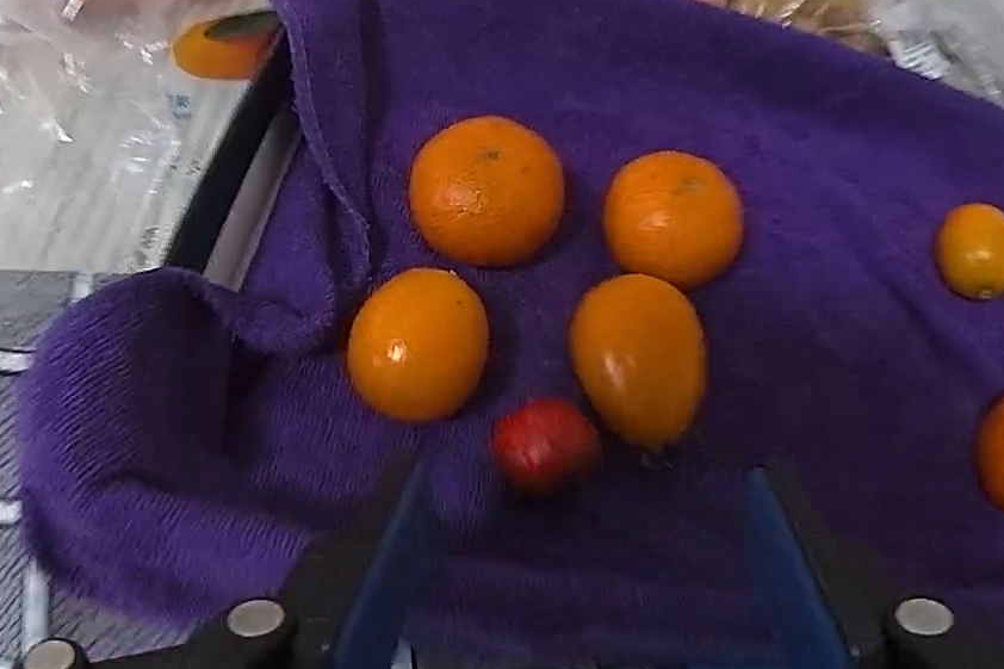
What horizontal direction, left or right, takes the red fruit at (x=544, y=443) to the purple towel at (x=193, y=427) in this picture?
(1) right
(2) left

2

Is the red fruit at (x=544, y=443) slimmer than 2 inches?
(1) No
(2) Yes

2

